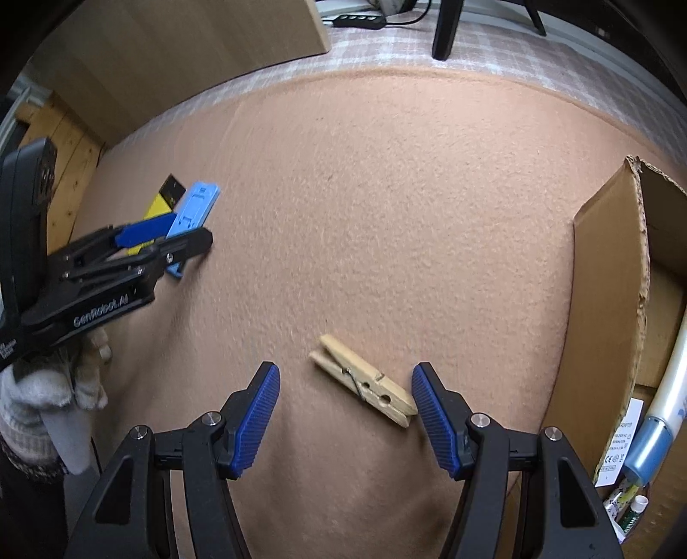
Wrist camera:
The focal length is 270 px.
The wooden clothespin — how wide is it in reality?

Roughly 16 mm.

